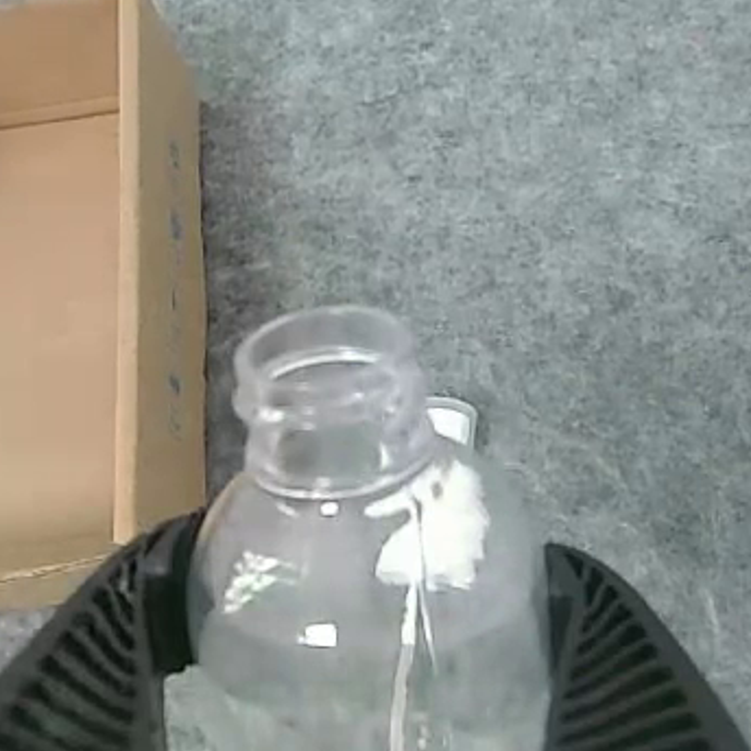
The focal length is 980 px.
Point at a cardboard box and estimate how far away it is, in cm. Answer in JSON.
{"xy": [20, 424], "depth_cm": 29.2}
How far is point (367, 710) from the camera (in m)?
0.120
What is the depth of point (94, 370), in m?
0.292
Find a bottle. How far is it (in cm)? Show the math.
Position in the image: (370, 577)
Endpoints: (201, 616), (544, 616)
Apparent size = 544 - 201 = 343 px
Real size ≈ 4.2 cm
Distance = focal length · real size / apparent size = 980 · 4.2 / 343 = 12.0 cm
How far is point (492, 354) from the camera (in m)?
0.282
